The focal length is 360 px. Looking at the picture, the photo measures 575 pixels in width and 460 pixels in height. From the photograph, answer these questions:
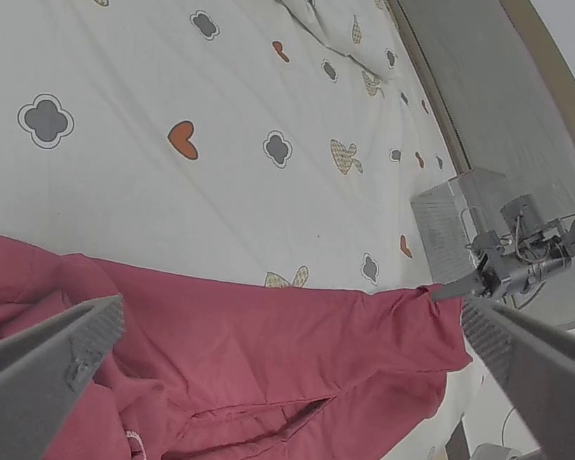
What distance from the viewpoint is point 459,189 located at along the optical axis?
2.124 ft

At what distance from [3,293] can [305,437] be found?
29.7cm

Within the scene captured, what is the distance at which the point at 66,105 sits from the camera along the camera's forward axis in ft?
0.91

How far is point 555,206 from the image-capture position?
2.836 feet

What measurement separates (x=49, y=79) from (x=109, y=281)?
183 mm

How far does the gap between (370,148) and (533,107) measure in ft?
1.99

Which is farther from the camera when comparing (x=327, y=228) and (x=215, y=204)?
(x=327, y=228)

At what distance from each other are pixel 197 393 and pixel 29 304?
0.16 meters

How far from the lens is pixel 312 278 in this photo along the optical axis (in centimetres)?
45.9

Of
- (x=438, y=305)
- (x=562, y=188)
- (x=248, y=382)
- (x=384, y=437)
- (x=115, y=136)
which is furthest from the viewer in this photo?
(x=562, y=188)

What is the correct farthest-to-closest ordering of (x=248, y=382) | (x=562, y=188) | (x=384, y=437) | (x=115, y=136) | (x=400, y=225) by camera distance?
(x=562, y=188) > (x=400, y=225) > (x=384, y=437) > (x=248, y=382) > (x=115, y=136)

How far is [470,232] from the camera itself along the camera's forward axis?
647 millimetres

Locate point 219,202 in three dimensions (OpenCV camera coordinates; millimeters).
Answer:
(-71, -27, 383)

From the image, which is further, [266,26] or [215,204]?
[266,26]

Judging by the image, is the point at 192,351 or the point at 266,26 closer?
the point at 192,351

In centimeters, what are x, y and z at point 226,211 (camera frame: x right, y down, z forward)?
(-6.4, -1.9, 38.6)

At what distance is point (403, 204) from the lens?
695 mm

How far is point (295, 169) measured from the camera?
1.581ft

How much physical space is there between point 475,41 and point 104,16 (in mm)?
1056

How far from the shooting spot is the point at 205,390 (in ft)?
1.02

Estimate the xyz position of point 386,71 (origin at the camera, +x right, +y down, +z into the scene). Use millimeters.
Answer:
(225, -344, 742)

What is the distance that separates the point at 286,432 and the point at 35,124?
1.178 feet

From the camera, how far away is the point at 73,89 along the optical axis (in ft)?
0.93
